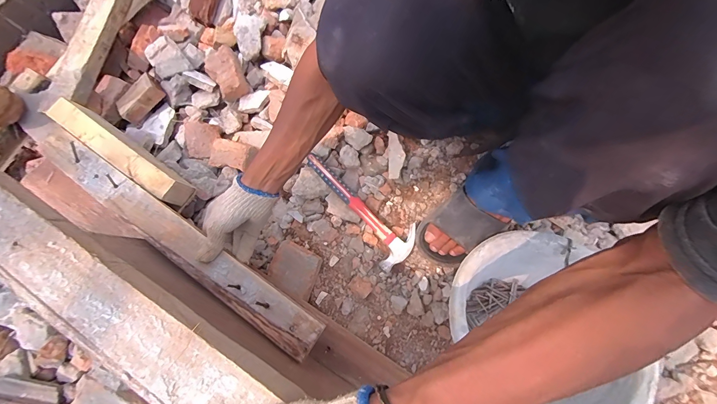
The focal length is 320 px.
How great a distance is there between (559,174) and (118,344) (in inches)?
14.08

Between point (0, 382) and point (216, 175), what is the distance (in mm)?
494

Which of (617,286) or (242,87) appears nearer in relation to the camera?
(617,286)

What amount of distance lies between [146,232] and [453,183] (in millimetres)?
534

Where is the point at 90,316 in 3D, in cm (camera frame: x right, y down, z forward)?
(-21.7, 9.3, 25.7)

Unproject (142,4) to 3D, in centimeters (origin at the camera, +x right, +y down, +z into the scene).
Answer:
(-48.9, -44.8, 72.0)

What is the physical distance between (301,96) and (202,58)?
0.453 m

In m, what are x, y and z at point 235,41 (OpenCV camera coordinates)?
(-0.276, -0.360, 0.715)

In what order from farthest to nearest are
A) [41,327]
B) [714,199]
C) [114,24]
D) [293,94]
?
[114,24] > [41,327] > [293,94] > [714,199]

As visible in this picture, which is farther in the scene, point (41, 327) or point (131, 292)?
point (41, 327)

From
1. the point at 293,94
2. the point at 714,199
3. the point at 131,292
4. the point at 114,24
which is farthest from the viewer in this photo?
the point at 114,24

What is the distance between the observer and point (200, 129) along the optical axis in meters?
0.655

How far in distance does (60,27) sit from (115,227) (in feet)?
1.728

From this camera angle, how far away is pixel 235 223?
45.3cm

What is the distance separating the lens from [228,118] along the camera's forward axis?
2.150 ft

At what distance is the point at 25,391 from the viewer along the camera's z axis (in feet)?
1.776

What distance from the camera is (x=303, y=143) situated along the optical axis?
1.448 feet

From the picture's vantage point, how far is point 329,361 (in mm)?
481

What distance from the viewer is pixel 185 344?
249 millimetres

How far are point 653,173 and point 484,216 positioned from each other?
1.183ft

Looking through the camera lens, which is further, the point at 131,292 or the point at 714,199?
the point at 131,292

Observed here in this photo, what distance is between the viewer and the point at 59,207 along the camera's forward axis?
1.858 ft

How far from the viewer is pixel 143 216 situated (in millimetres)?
496
